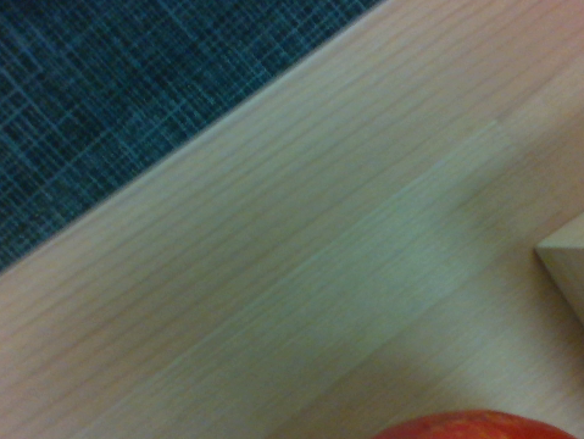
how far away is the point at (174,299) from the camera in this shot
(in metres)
0.158
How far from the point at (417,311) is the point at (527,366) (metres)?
0.029
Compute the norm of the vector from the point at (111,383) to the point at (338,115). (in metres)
0.075
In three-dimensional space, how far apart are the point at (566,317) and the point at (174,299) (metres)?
0.088
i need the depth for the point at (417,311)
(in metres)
0.164
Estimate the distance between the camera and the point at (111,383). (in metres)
0.156
